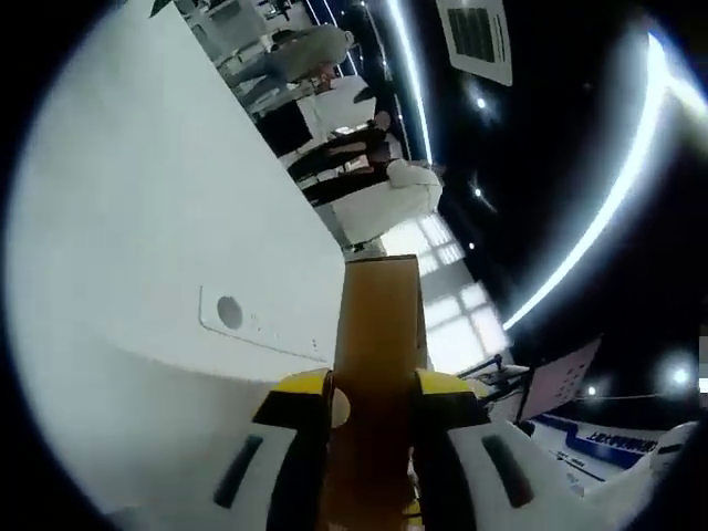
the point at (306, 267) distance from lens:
56 centimeters
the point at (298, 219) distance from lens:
64 centimeters
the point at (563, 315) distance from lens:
252 centimeters
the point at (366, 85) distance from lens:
128 centimeters
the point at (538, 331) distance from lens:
326 centimeters
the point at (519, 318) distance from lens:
344 centimeters
